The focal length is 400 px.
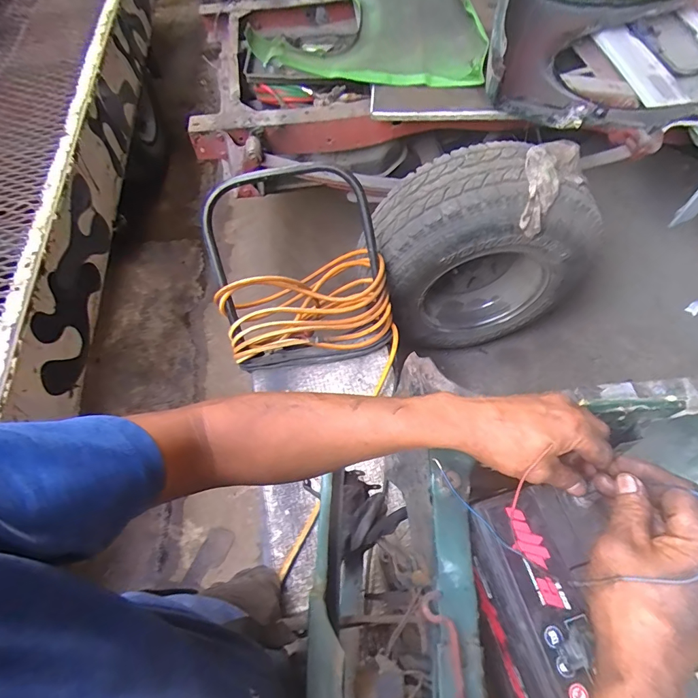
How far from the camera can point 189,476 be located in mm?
321

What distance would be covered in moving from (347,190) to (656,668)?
1.336m

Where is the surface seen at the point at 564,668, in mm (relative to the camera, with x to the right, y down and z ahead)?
(174, 257, 324)

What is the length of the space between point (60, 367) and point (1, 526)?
0.730 m

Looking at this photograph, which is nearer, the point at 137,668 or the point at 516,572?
the point at 137,668

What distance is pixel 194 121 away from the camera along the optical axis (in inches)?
47.71

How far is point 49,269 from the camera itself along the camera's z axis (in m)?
0.830

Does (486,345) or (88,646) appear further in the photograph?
(486,345)

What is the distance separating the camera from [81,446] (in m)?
0.251

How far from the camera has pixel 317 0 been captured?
1628 mm

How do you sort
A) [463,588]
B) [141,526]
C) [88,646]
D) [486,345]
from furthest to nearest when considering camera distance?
[486,345]
[141,526]
[463,588]
[88,646]

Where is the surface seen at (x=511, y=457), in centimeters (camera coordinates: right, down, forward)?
(13.4, 8.9, 33.2)

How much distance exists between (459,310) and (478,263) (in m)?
0.170

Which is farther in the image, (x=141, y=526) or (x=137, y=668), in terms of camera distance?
(x=141, y=526)

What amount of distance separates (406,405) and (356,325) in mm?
777

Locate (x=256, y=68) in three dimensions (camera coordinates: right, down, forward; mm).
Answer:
(-319, -972, 1396)

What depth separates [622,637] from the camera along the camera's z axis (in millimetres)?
250

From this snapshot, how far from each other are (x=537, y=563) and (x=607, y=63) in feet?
5.389

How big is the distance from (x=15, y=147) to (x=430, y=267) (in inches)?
42.13

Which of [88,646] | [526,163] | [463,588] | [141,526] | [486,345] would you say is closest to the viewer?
[88,646]

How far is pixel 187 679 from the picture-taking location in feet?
0.896

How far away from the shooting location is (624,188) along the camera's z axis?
1900mm

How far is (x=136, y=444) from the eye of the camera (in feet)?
0.908
